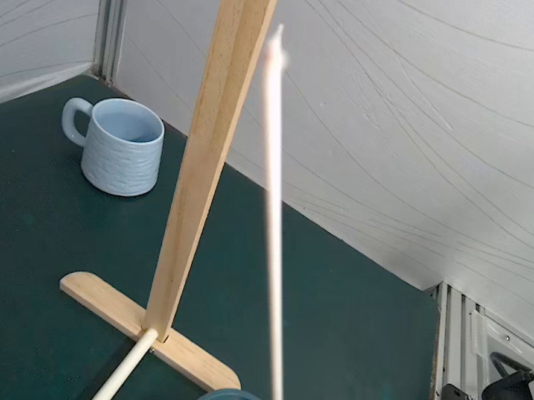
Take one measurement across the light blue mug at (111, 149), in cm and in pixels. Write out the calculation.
Real size ~ 12.1 cm
Opposite edges: (111, 193), (113, 98)
Apparent size = sqrt((113 - 111)**2 + (193 - 98)**2) = 95 px
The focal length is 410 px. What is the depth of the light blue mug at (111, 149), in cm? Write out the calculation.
Distance = focal length * real size / apparent size = 410 * 12.1 / 95 = 52.2 cm
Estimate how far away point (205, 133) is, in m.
0.268
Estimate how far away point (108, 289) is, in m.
0.448
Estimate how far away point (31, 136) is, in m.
0.561
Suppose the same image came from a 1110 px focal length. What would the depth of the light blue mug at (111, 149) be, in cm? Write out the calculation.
Distance = focal length * real size / apparent size = 1110 * 12.1 / 95 = 141.4 cm
